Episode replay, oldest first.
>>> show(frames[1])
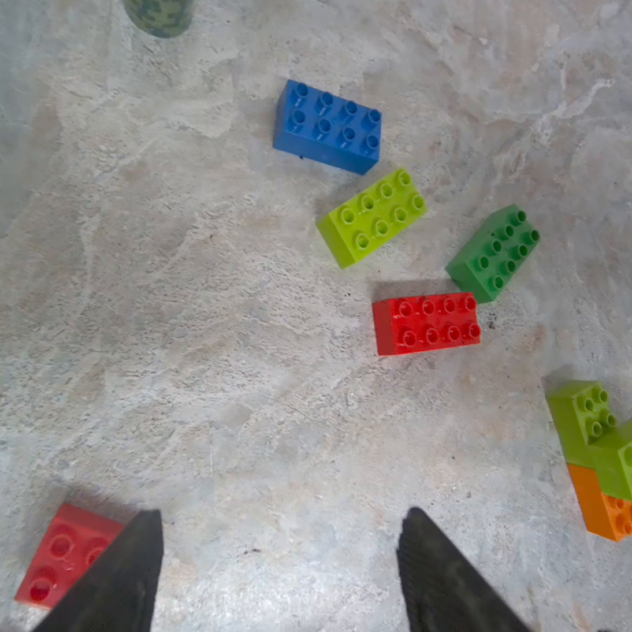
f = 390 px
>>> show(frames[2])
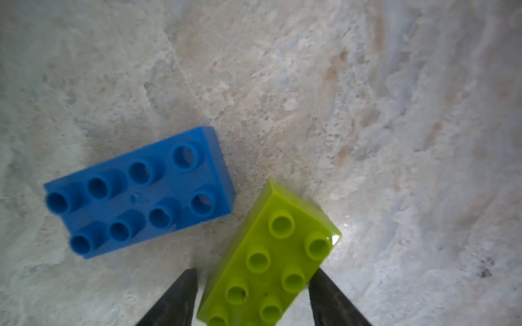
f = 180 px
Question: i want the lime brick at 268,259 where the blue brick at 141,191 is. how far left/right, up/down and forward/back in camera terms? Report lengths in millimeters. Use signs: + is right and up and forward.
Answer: -45, +23, -2

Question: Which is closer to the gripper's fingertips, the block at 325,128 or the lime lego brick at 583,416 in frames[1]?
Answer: block

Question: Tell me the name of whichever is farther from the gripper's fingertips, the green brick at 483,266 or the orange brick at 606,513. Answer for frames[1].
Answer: orange brick

